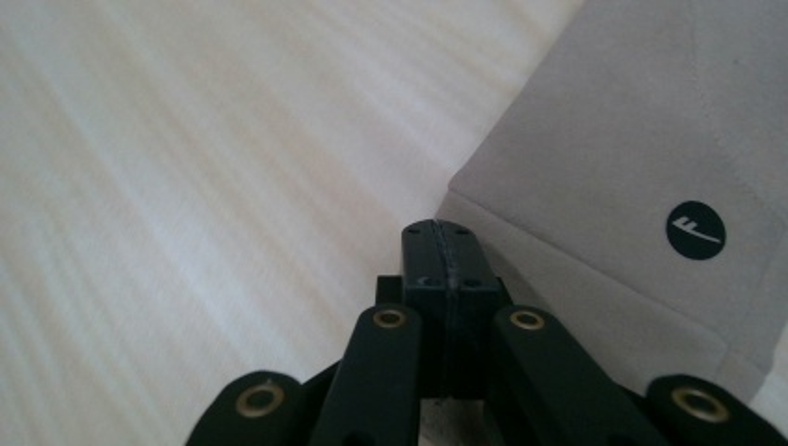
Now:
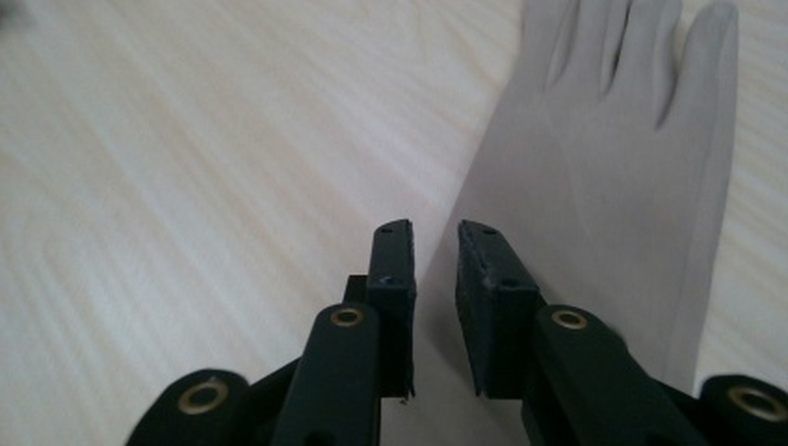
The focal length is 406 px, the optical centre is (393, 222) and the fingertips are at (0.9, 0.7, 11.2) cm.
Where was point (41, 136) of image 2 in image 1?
out of view
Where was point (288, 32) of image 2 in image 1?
out of view
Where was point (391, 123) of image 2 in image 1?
[404, 76]
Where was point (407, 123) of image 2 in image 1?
[424, 75]
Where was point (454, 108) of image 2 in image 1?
[482, 55]
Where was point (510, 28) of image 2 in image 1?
out of view
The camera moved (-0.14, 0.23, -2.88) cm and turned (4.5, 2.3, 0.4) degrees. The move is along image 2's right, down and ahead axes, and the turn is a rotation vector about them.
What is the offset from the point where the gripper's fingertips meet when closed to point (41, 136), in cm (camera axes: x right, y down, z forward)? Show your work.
Same point in image 1: out of view, so can't triangulate
Estimated depth ≈ 17.5 cm
Right of the camera ≈ -15.3 cm
Down from the camera ≈ -3.8 cm
Offset = (right, down, depth) - fingertips = (-15.3, -3.8, 17.5) - (0.9, 0.7, 11.2) = (-16.2, -4.5, 6.3) cm
If I closed now, would that point be between the fingertips? no
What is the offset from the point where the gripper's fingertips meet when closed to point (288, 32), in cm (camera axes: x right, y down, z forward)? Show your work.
Same point in image 1: out of view, so can't triangulate
Estimated depth ≈ 19.0 cm
Right of the camera = (x - centre x) × depth / focal length = (288 - 393) × 19.0 / 406 = -4.9 cm
Down from the camera = (y - centre y) × depth / focal length = (32 - 222) × 19.0 / 406 = -8.9 cm
Offset = (right, down, depth) - fingertips = (-4.9, -8.9, 19.0) - (0.9, 0.7, 11.2) = (-5.8, -9.6, 7.8) cm
If I closed now, would that point be between the fingertips? no
